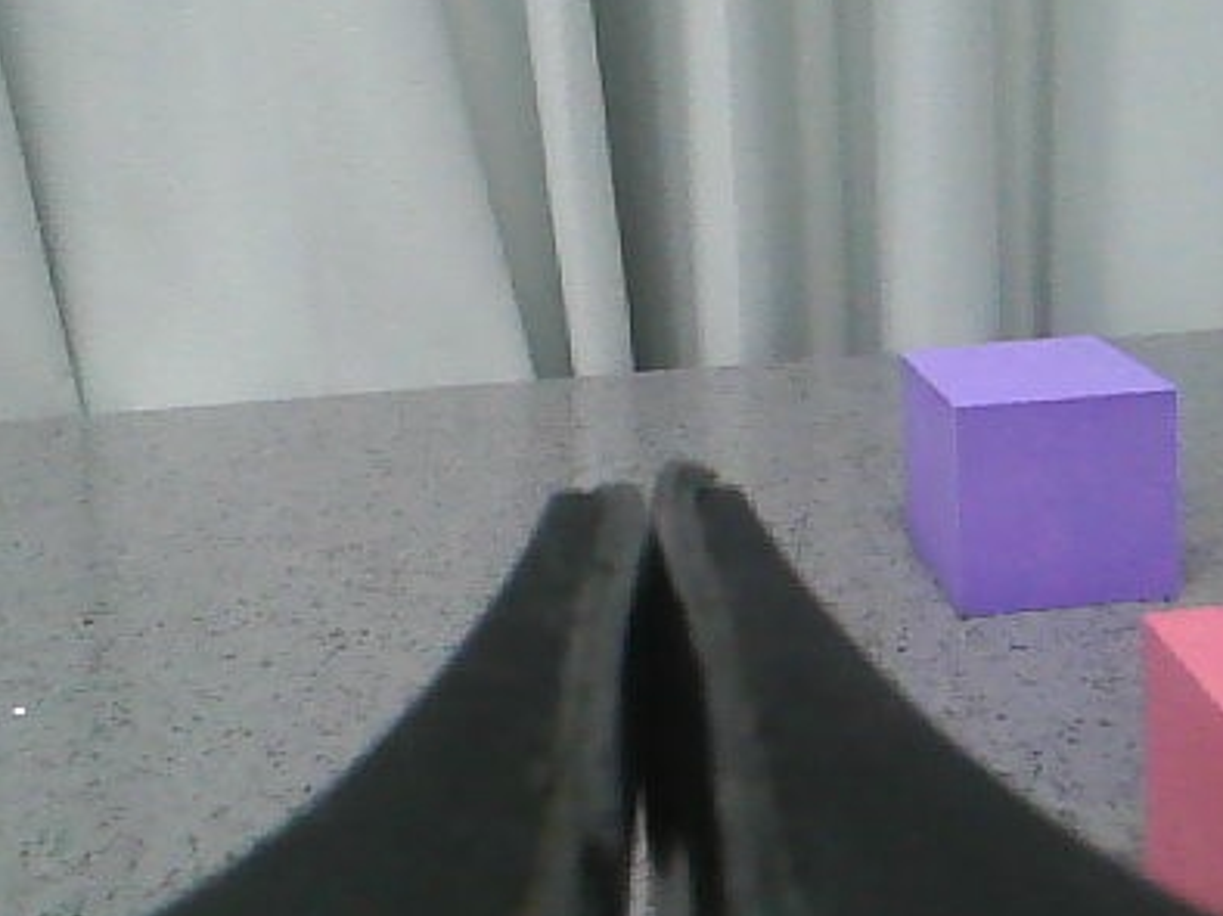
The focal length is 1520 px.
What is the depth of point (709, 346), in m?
0.699
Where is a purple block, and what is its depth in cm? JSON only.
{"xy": [1035, 442], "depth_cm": 40.7}
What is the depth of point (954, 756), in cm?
7.8
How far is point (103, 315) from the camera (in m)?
0.674
